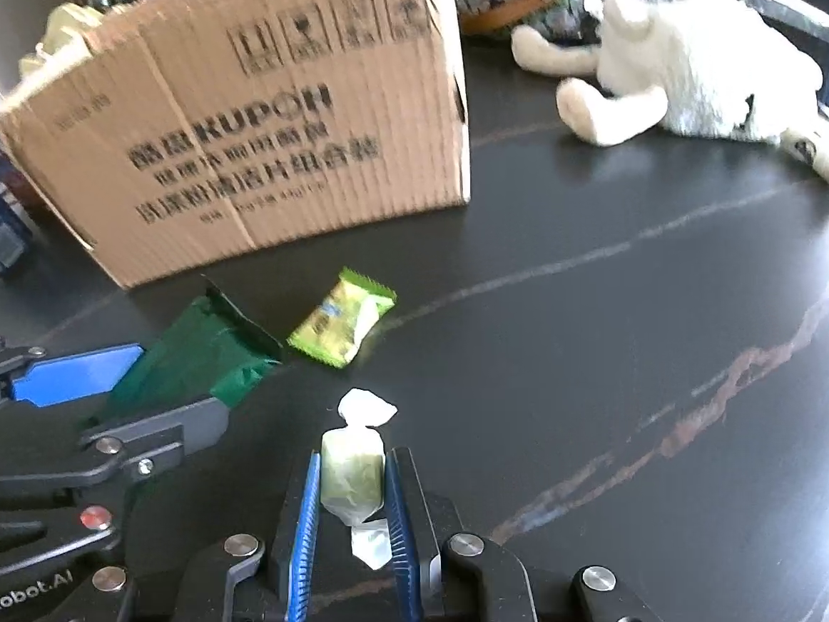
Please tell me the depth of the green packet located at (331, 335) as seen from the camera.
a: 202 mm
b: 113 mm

a

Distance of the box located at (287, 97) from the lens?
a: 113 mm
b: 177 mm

b

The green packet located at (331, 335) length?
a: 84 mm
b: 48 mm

b

